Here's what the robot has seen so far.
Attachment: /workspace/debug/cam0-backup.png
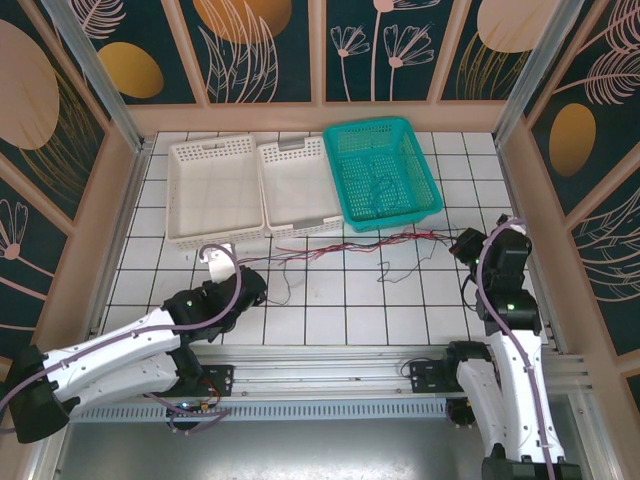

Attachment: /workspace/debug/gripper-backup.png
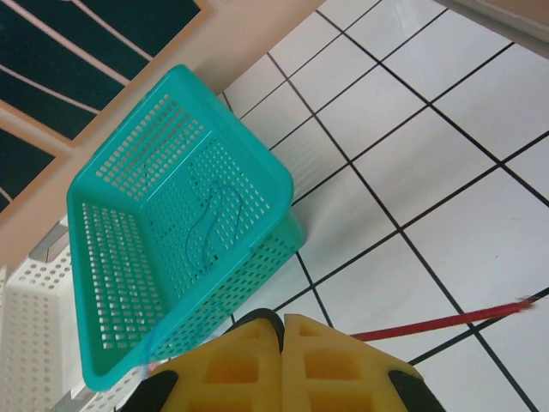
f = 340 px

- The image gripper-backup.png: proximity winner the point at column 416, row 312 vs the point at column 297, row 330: The point at column 297, row 330.
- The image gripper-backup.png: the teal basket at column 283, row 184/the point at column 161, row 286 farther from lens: The point at column 161, row 286.
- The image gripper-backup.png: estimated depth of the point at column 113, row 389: 0.381 meters.
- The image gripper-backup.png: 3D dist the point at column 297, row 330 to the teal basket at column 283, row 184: 0.194 meters.
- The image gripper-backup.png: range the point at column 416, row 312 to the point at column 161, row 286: 0.318 meters.
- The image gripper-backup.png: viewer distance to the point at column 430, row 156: 0.324 meters.
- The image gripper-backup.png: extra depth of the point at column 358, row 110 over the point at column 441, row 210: 0.102 meters.
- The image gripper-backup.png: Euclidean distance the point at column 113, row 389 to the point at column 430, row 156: 0.422 meters.
